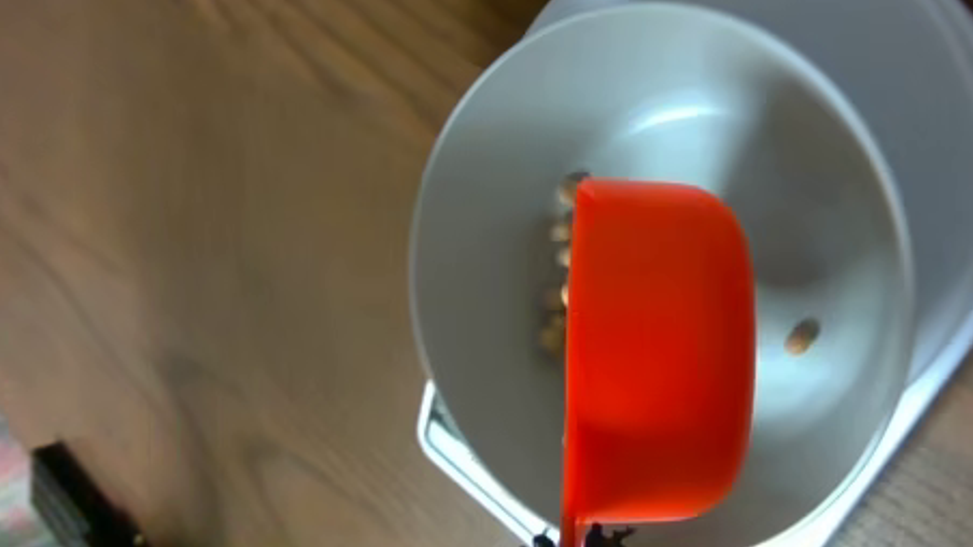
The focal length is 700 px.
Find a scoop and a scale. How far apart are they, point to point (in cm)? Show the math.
Scoop: at (661, 302), depth ≈ 10.7 cm
Scale: at (872, 20), depth ≈ 15.3 cm
Offset across the image ≈ 8.5 cm
Depth offset = 15.3 - 10.7 = 4.6 cm
Distance = √(offset across the image² + depth offset²) = √(8.5² + 4.6²) = 9.7 cm
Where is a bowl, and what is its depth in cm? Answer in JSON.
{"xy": [653, 93], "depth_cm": 17.3}
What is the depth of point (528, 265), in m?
0.20
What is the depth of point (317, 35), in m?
0.31
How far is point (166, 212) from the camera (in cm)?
40.5
